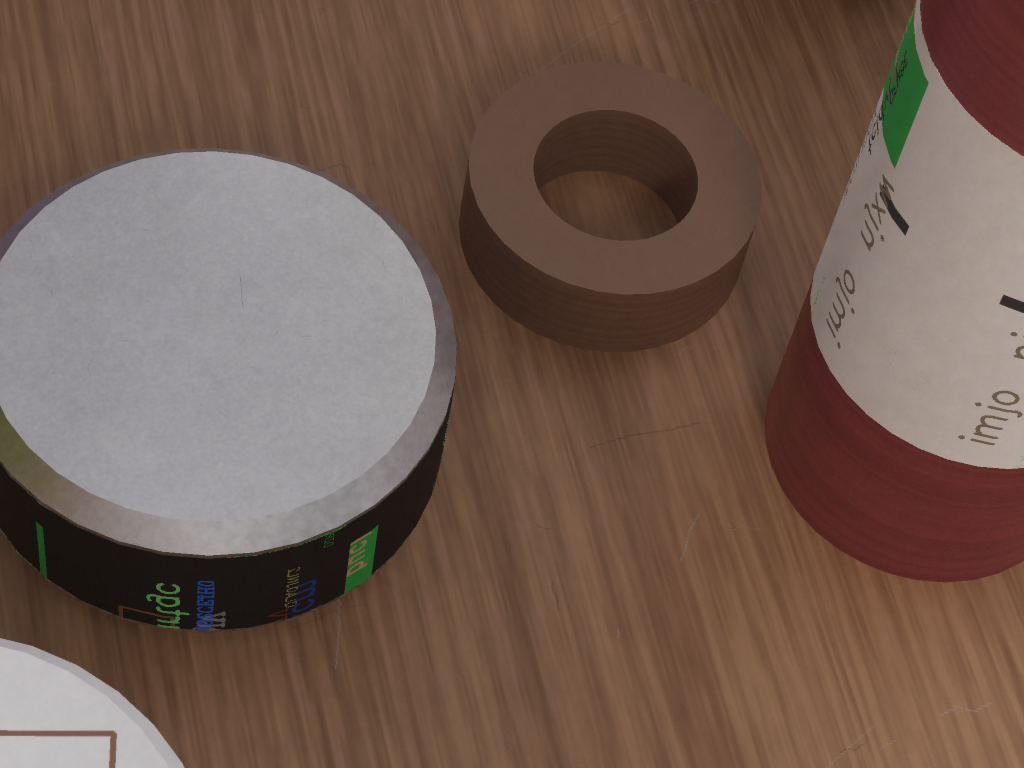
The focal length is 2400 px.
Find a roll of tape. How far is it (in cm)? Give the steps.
Position in the image: (632, 143)
Opposite edges: (467, 168), (748, 245)
Size in pixels = sqrt((748 - 467)**2 + (245 - 168)**2) = 291 px
Physical size ~ 5.5 cm
Depth = focal length * physical size / size in pixels = 2400 * 5.5 / 291 = 45.4 cm
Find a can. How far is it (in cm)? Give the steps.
Position in the image: (216, 388)
Opposite edges: (228, 149), (228, 630)
Size in pixels = 630 - 149 = 481 px
Physical size ~ 8.7 cm
Depth = focal length * physical size / size in pixels = 2400 * 8.7 / 481 = 43.4 cm
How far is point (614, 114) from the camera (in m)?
0.470
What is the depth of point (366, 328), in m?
0.414
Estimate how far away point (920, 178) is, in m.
0.367
